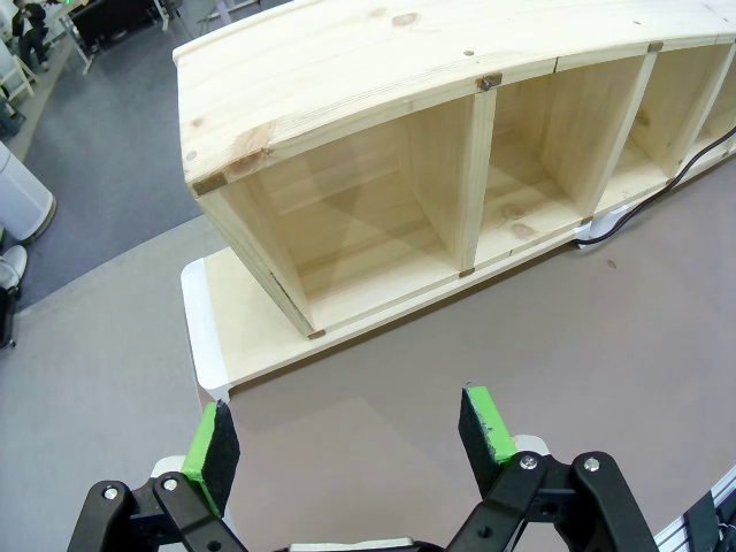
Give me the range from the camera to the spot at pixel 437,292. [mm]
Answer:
483
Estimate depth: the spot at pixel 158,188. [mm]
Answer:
1660
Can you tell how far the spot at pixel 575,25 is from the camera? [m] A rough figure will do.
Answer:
0.26
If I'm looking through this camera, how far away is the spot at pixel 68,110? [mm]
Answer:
2235
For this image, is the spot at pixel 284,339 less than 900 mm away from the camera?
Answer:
yes
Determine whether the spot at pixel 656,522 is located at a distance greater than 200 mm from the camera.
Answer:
yes
